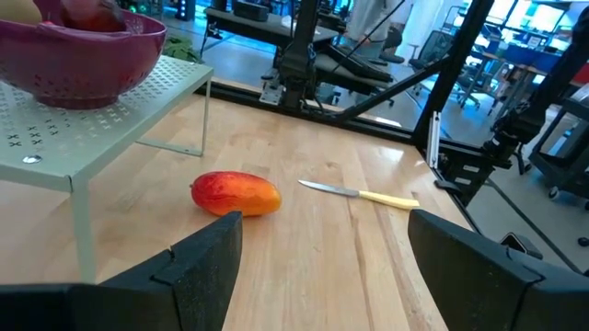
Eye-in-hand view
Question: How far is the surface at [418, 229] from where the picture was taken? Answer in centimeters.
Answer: 9.9

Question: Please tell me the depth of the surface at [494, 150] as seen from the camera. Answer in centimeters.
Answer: 81.6

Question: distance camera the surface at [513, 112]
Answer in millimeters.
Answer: 761

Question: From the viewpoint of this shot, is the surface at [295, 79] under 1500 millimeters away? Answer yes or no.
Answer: Yes

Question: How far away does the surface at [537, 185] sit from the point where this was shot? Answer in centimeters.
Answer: 311.5

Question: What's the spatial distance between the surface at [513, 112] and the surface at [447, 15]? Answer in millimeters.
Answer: 4508

